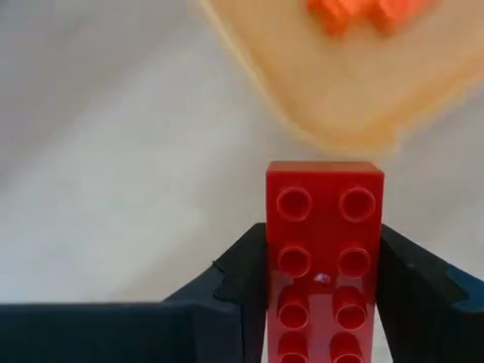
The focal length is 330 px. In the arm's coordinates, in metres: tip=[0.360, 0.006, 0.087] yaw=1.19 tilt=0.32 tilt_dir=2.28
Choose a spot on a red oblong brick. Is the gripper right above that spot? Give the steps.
Red oblong brick: at (325, 218)
Where the gripper would land: (316, 241)
Error right in the image ≈ -0.003 m
Error up in the image ≈ 0.012 m
Image right, in the arm's axes = (cos(yaw), sin(yaw)) = (cos(1.19), sin(1.19)) = (0.372, 0.928)
Image up, in the arm's axes = (-sin(yaw), cos(yaw)) = (-0.928, 0.372)
Move = error right * image right + error up * image up = -0.003 * (0.372, 0.928) + 0.012 * (-0.928, 0.372) = (-0.012, 0.002) m
Target = tip + move = (0.360, 0.006) + (-0.012, 0.002) = (0.348, 0.008) m
Length of the move = sqrt((-0.012)^2 + 0.002^2) = 0.012 m
Lined up (within 0.02 m)? 0.012 < 0.02, so yes
